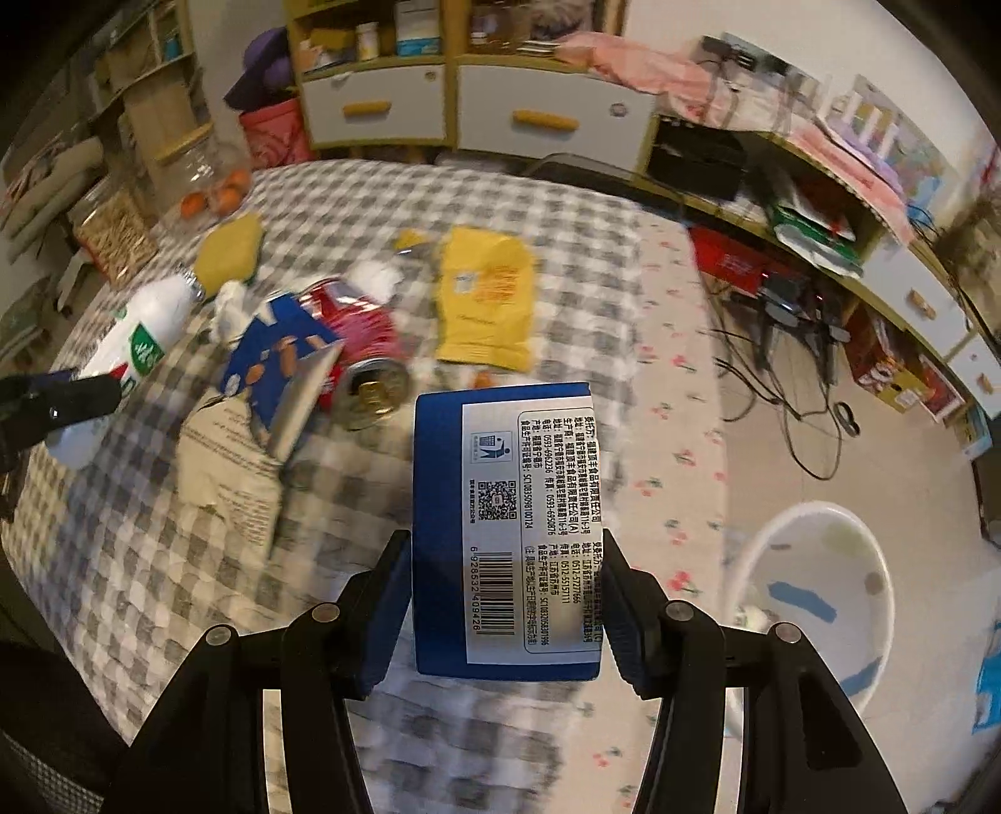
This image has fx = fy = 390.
Between the red can @ column 366, row 386 and the yellow packet @ column 488, row 270, what's the distance? -> 11.8 cm
What gripper opening do I need for the yellow packet @ column 488, row 270? -> 6.1 cm
Which object lies further away from the lens, the yellow packet @ column 488, row 270 or the red can @ column 366, row 386? -> The yellow packet
